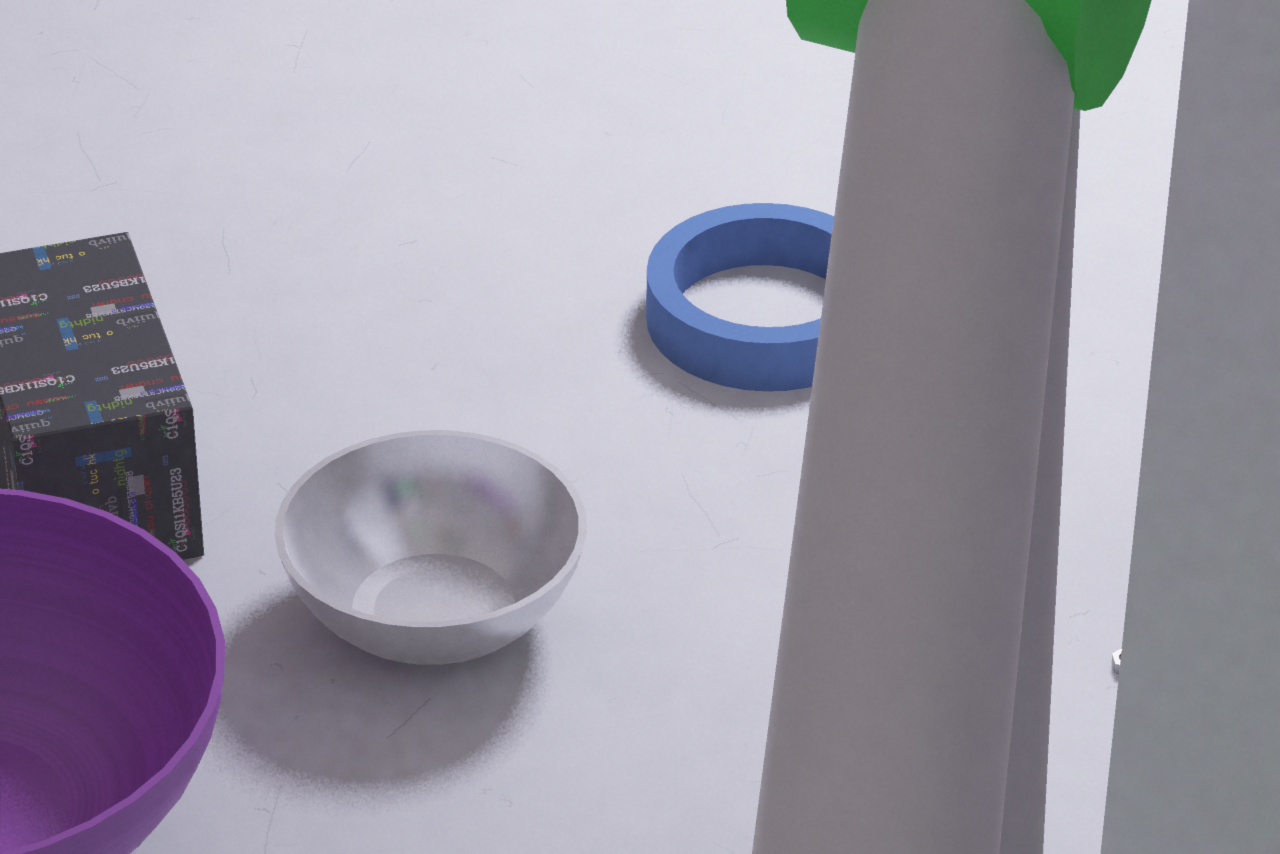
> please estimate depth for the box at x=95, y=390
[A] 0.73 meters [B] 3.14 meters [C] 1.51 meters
[C]
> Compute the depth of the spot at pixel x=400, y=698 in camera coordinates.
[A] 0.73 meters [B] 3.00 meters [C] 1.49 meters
[C]
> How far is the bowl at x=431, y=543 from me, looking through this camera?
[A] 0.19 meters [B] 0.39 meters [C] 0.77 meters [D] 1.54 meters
[D]
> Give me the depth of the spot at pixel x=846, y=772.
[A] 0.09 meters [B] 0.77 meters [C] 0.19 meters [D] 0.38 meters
[B]
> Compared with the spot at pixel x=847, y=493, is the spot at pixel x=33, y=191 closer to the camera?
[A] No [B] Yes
[A]
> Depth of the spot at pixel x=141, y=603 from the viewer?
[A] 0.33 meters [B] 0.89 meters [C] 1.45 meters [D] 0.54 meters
[C]
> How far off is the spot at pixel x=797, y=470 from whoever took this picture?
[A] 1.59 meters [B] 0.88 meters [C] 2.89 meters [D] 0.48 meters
[A]
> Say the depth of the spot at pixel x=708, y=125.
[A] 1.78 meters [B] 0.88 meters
[A]
